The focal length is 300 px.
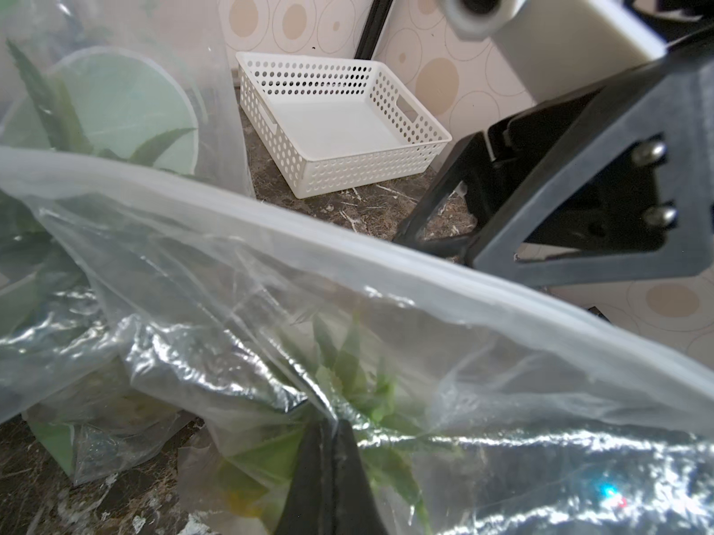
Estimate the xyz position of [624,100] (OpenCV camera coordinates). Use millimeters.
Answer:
(82, -49, 102)

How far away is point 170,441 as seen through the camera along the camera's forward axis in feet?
0.83

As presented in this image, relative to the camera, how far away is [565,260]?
11.0 centimetres

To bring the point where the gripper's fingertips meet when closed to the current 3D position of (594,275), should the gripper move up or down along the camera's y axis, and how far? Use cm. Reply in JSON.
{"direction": "up", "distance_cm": 4.8}

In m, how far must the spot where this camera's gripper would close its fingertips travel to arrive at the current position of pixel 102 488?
0.26

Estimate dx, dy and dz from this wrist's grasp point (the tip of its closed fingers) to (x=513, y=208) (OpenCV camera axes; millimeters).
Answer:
(62, -69, 13)

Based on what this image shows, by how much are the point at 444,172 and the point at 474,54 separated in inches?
23.22

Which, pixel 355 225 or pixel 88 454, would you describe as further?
pixel 355 225

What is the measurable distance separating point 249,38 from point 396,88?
0.31 m

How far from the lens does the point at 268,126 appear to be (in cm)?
45.8

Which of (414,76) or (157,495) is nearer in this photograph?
(157,495)

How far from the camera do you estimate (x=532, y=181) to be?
0.359 feet

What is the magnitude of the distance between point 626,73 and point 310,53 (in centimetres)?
71.2

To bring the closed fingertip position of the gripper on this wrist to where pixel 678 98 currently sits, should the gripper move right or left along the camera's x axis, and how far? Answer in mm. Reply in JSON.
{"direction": "right", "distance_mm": 103}

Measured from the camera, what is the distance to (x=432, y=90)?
69.3cm

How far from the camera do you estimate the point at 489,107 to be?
0.63 m

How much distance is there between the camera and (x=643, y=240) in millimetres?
117

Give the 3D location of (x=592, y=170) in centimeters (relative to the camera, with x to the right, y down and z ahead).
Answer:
(7.4, -2.9, 10.4)

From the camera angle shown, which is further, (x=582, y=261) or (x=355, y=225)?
(x=355, y=225)

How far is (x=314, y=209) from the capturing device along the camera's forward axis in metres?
0.48

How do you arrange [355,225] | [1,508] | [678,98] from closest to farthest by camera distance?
[678,98] < [1,508] < [355,225]

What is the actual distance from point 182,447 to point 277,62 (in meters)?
0.57

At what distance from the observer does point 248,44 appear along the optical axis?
56.7 cm

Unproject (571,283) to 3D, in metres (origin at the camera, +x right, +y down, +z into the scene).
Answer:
(0.073, 0.005, 0.112)

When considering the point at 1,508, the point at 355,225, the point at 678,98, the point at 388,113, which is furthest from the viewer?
the point at 388,113

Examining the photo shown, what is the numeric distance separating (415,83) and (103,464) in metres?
0.81

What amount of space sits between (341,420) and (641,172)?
123 millimetres
